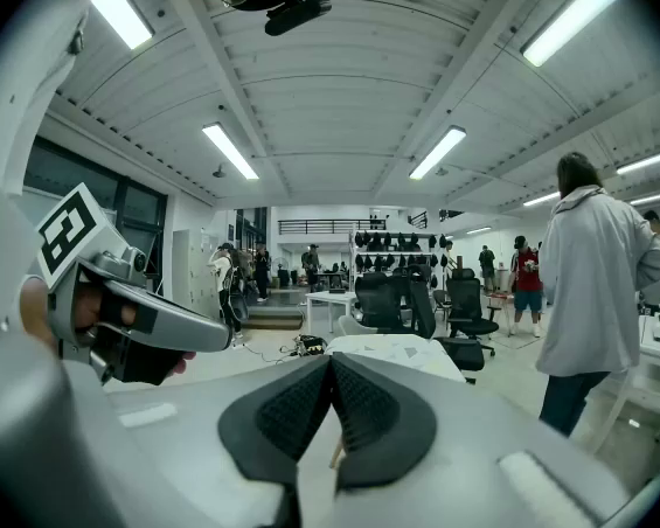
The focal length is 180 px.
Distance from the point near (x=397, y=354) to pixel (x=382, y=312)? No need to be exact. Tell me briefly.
1.3 m
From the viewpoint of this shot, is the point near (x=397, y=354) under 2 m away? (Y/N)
Y.
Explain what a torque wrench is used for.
A torque wrench is used to tighten a bolt or nut to a specific torque.
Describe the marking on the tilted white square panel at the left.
A black and white blocky square marker
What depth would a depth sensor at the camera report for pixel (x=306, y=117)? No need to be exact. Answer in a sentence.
That's 1.7 m.
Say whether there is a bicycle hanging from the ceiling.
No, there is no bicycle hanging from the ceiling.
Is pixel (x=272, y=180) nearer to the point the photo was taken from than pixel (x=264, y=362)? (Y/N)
N.
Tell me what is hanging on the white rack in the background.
Rows of dark objects are hanging on the white rack.
